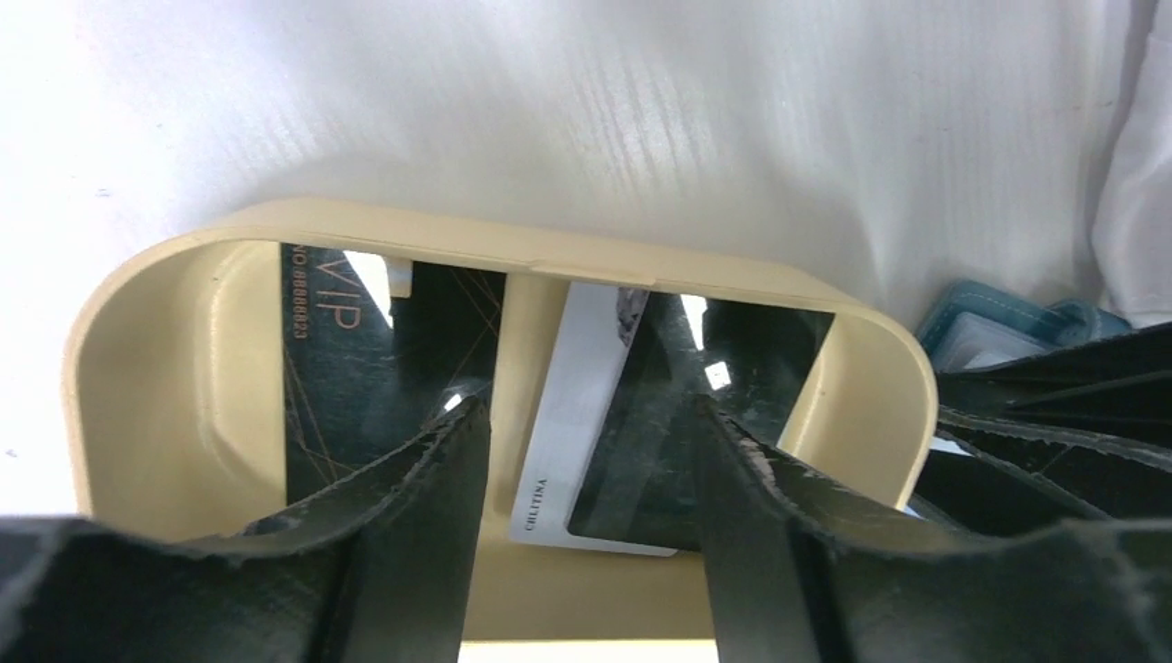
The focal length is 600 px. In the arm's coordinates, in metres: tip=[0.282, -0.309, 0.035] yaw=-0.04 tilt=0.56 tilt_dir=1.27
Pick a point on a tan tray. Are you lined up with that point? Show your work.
Tan tray: pixel (173, 352)
Spot straight below the gripper: (579, 384)
Offset right in the picture ~ -0.099 m
Offset up in the picture ~ 0.016 m
Picture right, in the arm's axes = (cos(yaw), sin(yaw)) = (cos(-0.04), sin(-0.04)) = (0.999, -0.040)
Picture up, in the arm's axes = (-sin(yaw), cos(yaw)) = (0.040, 0.999)
Move = offset right * picture right + offset up * picture up = -0.099 * (0.999, -0.040) + 0.016 * (0.040, 0.999) = (-0.098, 0.020) m
Target = tip + move = (0.282, -0.309) + (-0.098, 0.020) = (0.184, -0.289) m
Distance to move = sqrt((-0.098)**2 + 0.020**2) = 0.100 m
Lined up (within 0.02 m)? 0.100 >= 0.02, so no
